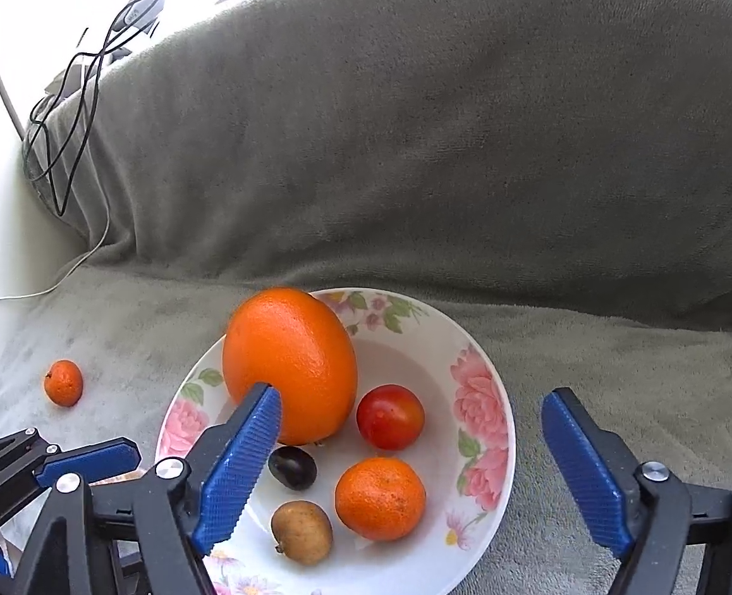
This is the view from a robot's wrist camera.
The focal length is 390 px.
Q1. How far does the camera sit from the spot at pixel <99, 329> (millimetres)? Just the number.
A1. 312

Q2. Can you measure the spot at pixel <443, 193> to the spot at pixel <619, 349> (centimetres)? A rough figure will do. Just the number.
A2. 13

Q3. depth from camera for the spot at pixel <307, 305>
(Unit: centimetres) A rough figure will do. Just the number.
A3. 17

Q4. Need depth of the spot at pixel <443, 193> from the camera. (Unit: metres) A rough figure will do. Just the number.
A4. 0.20

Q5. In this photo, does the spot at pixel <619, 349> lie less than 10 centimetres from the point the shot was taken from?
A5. nope

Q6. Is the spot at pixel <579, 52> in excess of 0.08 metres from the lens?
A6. yep

